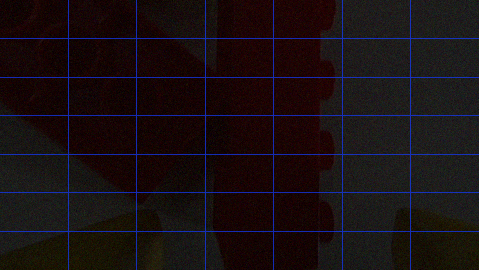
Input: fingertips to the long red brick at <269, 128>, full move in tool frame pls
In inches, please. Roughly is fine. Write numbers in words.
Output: Left: zero inches / up: one inch / forward: zero inches.
